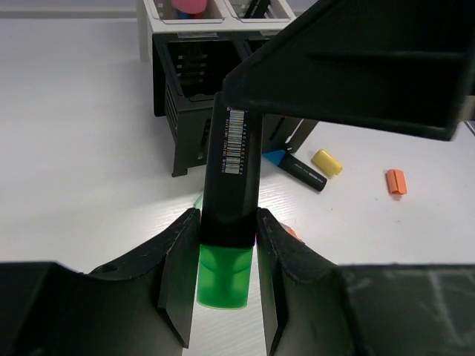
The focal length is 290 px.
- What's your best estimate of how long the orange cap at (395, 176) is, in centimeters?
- I'd put the orange cap at (395, 176) at 4.0 centimetres.
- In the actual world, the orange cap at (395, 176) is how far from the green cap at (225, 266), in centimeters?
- That's roughly 39.9 centimetres.
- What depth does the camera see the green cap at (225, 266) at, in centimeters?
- Maybe 13.6 centimetres.
